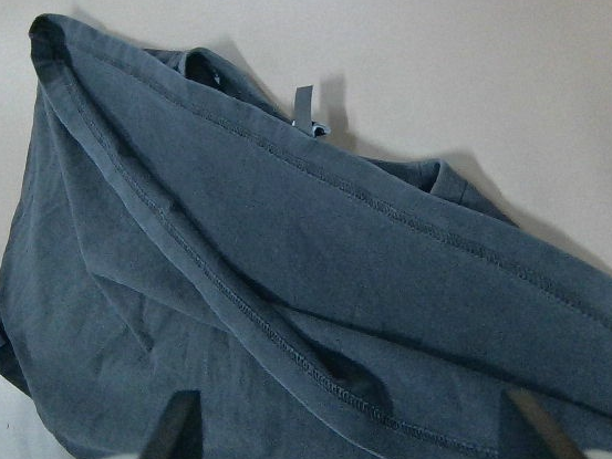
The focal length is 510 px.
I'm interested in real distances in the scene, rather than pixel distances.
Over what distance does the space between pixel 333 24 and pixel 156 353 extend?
0.858ft

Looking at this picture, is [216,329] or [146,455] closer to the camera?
[146,455]

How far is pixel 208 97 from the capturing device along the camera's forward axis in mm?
338

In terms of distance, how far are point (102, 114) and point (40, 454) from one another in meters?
0.32

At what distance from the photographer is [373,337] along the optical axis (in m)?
0.29

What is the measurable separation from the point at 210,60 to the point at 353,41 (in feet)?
0.33

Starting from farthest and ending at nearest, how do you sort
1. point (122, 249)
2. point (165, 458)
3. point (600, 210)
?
1. point (122, 249)
2. point (600, 210)
3. point (165, 458)

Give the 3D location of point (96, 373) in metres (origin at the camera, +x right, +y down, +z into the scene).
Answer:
(-0.168, 0.116, 0.416)

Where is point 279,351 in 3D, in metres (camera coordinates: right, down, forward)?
(-0.016, 0.073, 0.310)

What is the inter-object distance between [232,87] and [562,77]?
193mm

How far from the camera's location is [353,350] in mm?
296

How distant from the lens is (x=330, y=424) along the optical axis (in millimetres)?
293

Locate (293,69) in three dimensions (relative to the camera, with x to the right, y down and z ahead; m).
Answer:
(-0.008, -0.101, 0.318)

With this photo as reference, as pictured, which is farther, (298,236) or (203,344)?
(203,344)

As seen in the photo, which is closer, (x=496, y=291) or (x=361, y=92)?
(x=496, y=291)

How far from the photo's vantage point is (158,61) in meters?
0.36

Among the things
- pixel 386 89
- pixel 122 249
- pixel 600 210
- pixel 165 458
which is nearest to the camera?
pixel 165 458

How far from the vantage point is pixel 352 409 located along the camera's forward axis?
28.8 cm

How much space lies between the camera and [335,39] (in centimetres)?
30.1

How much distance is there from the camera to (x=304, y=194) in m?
0.31

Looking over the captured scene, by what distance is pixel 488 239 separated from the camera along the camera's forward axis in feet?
0.85

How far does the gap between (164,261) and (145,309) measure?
0.05 metres

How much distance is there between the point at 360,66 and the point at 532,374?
189 millimetres
